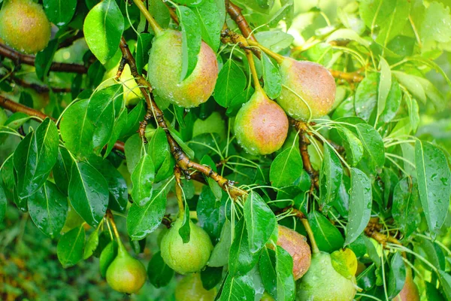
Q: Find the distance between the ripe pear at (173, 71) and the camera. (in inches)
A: 24.9 inches.
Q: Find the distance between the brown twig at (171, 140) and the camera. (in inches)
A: 27.3 inches.
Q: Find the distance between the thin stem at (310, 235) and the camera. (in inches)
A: 28.9 inches.
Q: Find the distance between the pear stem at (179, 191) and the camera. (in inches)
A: 27.4 inches.
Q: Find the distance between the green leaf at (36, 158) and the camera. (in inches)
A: 27.3 inches.
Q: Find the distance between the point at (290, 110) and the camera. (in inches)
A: 28.0 inches.
